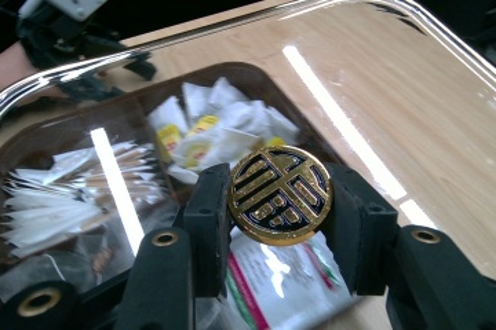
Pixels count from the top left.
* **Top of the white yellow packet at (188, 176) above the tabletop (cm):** 5.1
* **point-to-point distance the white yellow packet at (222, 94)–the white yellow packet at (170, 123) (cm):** 6.2
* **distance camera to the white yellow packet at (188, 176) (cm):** 24.5
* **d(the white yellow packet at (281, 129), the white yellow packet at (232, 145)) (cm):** 4.9
